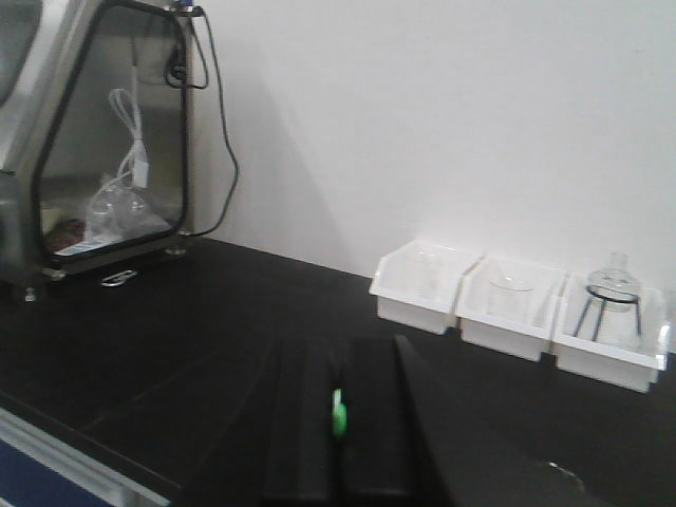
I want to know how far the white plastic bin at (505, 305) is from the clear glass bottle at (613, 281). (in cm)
17.5 centimeters

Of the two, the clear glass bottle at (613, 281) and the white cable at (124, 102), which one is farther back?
the white cable

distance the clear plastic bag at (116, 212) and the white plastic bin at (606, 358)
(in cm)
96.9 centimeters

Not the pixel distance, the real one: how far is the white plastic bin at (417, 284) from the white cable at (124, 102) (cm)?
71.9 centimeters

